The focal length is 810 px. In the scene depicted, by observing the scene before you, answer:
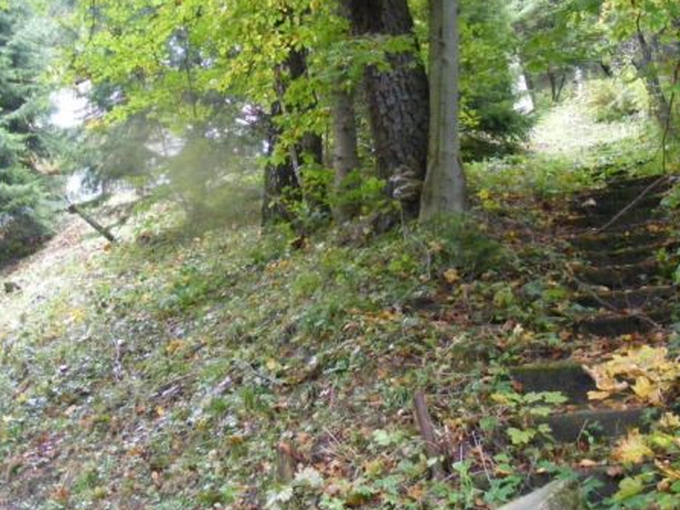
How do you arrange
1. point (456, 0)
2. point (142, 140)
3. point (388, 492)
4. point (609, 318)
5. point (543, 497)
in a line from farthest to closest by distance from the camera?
point (142, 140) → point (456, 0) → point (609, 318) → point (388, 492) → point (543, 497)

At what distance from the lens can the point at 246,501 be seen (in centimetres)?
587

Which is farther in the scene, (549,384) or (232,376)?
(232,376)

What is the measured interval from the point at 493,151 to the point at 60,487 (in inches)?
323

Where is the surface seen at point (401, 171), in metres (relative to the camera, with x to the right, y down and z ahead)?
(0.62, -0.84, 8.23)

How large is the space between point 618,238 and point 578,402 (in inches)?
111

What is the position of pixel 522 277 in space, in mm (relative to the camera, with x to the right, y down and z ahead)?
(1541, 195, 6895)

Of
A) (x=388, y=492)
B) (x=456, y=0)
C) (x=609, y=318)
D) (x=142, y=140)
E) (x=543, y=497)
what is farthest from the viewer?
(x=142, y=140)

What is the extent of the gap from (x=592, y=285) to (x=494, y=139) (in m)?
7.44

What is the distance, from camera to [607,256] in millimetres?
7344

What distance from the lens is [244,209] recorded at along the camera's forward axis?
14.6 meters

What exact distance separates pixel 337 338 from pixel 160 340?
389cm

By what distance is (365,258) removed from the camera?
26.8 ft

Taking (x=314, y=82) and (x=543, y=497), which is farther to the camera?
(x=314, y=82)

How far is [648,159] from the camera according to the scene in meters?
10.8

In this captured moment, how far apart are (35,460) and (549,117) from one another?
1916 cm

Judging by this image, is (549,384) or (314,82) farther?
(314,82)

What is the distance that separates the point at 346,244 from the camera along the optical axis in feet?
30.5

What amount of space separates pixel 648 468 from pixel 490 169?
358 inches

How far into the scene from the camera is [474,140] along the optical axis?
12.3m

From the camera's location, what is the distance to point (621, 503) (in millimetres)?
4102

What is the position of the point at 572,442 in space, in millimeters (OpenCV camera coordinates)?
(1393, 1124, 4849)

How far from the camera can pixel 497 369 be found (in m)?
5.50
